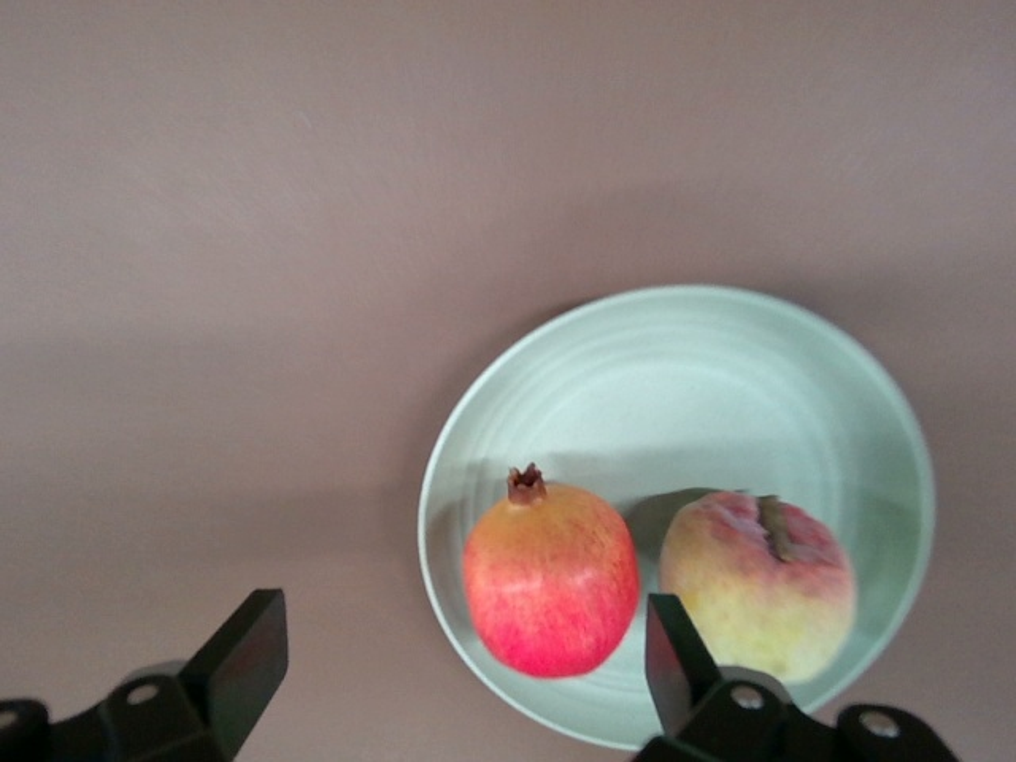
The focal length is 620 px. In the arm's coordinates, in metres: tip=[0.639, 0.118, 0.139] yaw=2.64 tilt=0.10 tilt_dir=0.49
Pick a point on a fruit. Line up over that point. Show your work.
Fruit: pixel (548, 556)
Going straight down, the gripper lands at: (500, 456)
Offset right in the image ≈ 0.022 m
Offset up in the image ≈ -0.019 m
Image right, in the arm's axes = (cos(yaw), sin(yaw)) = (cos(2.64), sin(2.64)) = (-0.877, 0.481)
Image up, in the arm's axes = (-sin(yaw), cos(yaw)) = (-0.481, -0.877)
Move = offset right × image right + offset up × image up = 0.022 × (-0.877, 0.481) + (-0.019) × (-0.481, -0.877) = (-0.010, 0.027) m
Goal = tip + move = (0.639, 0.118) + (-0.010, 0.027) = (0.629, 0.145) m
Length of the move = √((-0.010)² + 0.027²) = 0.029 m
Lined up before moving (within 0.02 m)? 0.029 ≥ 0.02, so no
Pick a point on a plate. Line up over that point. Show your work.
Plate: pixel (646, 396)
Going straight down, the gripper lands at: (500, 456)
Offset right in the image ≈ 0.068 m
Offset up in the image ≈ 0.028 m
Image right, in the arm's axes = (cos(yaw), sin(yaw)) = (cos(2.64), sin(2.64)) = (-0.877, 0.481)
Image up, in the arm's axes = (-sin(yaw), cos(yaw)) = (-0.481, -0.877)
Move = offset right × image right + offset up × image up = 0.068 × (-0.877, 0.481) + 0.028 × (-0.481, -0.877) = (-0.073, 0.008) m
Goal = tip + move = (0.639, 0.118) + (-0.073, 0.008) = (0.566, 0.126) m
Length of the move = √((-0.073)² + 0.008²) = 0.073 m
Lined up before moving (within 0.02 m)? 0.073 ≥ 0.02, so no
